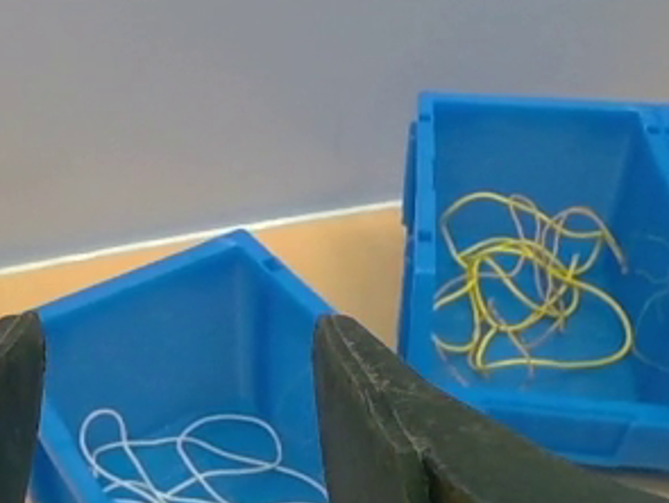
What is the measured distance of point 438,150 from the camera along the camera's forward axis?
627mm

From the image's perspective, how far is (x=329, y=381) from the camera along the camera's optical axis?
0.122 meters

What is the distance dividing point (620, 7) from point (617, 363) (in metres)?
0.279

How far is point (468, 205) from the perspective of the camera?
0.640 metres

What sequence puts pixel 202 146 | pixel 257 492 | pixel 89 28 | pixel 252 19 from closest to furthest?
pixel 257 492 < pixel 89 28 < pixel 252 19 < pixel 202 146

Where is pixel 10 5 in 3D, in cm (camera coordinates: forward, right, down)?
(52.0, -19.8, -15.1)

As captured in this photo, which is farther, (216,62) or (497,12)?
(497,12)

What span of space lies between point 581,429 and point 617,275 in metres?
0.168

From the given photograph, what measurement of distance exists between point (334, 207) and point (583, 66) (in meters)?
0.218

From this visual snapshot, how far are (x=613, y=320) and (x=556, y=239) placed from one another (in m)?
0.063

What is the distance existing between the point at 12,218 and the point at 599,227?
409 mm

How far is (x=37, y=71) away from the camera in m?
0.551

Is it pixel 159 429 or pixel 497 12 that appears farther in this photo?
pixel 497 12

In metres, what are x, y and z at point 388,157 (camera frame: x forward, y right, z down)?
(0.694, 0.040, -0.073)

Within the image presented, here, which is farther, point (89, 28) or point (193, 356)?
point (89, 28)

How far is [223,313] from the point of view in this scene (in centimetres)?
48.2

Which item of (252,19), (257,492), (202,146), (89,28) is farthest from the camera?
(202,146)

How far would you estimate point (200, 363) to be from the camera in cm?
49.1

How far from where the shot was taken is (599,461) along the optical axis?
0.479 meters

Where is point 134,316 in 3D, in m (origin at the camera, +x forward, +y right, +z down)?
(0.447, -0.102, 0.033)

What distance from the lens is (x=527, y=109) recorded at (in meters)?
0.609

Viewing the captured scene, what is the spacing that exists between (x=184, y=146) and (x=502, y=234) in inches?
9.10

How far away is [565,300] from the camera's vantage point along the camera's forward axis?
0.610m
